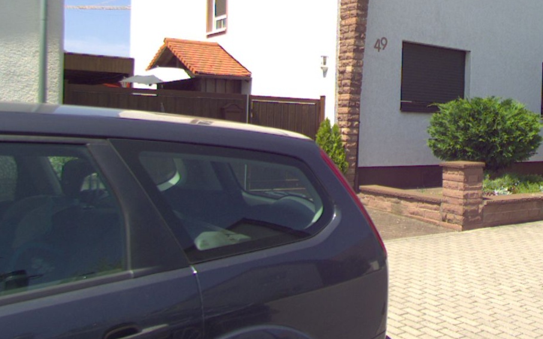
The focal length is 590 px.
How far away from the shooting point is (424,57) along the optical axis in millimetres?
11497

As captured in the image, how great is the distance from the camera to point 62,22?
8231mm

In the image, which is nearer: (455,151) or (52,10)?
(52,10)

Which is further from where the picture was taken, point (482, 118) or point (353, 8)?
point (353, 8)

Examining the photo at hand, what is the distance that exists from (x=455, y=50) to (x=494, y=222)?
4910mm

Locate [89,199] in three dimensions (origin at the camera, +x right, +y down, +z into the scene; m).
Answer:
(-0.80, 0.13, 2.87)

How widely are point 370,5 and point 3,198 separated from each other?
8668mm

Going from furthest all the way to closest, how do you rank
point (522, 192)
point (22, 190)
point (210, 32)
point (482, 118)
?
1. point (210, 32)
2. point (482, 118)
3. point (522, 192)
4. point (22, 190)

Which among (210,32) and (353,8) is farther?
(210,32)

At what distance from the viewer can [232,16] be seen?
45.3 feet

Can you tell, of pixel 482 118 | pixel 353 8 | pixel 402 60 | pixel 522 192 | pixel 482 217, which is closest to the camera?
pixel 482 217

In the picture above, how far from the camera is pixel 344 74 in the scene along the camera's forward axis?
1021 centimetres

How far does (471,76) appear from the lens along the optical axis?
39.5 feet

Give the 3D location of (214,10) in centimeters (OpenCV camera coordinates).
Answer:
(-138, -383, 1510)

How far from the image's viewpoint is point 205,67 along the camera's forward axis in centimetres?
1277

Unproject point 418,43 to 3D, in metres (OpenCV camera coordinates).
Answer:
(2.90, -2.40, 11.36)

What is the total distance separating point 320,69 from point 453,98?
2.47 meters

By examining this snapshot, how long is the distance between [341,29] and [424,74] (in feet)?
7.61

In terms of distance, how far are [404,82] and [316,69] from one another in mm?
1825

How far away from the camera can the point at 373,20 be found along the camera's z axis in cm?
1063

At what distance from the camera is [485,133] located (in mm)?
9193

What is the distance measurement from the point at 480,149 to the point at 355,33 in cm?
285

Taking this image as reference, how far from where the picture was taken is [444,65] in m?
11.8
